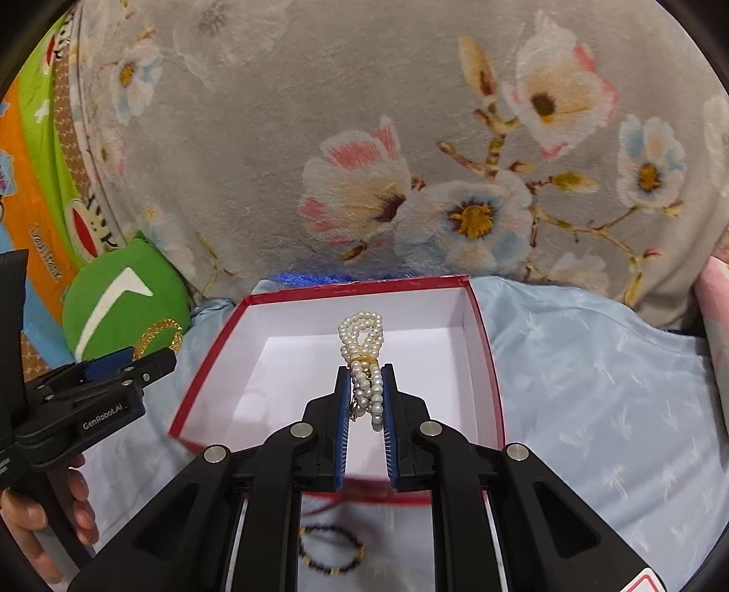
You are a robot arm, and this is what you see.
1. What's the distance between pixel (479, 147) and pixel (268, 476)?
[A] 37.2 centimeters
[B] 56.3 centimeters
[A]
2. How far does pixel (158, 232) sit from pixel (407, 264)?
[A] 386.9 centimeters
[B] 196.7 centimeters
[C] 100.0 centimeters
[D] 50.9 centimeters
[D]
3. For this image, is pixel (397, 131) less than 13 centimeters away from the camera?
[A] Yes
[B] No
[B]
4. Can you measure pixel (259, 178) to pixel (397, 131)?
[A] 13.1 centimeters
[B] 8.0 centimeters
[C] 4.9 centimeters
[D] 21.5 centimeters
[D]
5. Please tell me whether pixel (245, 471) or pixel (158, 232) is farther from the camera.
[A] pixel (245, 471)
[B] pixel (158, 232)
[B]
